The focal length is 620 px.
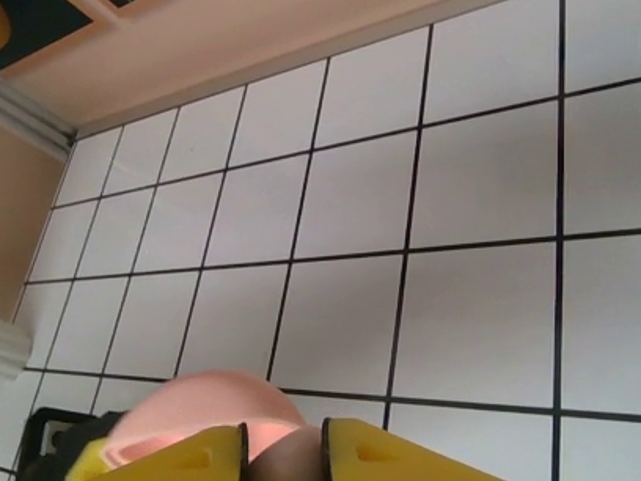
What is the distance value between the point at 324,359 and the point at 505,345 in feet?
0.408

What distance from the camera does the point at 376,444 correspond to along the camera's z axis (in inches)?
3.24

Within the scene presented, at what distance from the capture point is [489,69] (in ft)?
1.488

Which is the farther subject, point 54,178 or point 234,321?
point 54,178

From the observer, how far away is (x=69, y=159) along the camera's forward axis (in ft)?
2.565

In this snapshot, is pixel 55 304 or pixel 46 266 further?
pixel 46 266

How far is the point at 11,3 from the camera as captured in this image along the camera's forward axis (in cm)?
62.1

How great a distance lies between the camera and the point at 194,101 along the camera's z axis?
664 mm

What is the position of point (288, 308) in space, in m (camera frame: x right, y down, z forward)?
(-0.025, 0.051, 0.469)

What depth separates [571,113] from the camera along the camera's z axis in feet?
1.321

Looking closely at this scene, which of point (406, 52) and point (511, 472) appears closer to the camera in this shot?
point (511, 472)

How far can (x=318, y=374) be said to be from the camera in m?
0.431

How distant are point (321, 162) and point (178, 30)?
0.776 ft

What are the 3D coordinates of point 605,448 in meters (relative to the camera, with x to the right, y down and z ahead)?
(0.140, 0.102, 0.317)

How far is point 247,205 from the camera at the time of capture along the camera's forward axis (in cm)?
54.5

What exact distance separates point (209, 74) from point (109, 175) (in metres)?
0.169

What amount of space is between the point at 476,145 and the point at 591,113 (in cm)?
7.3
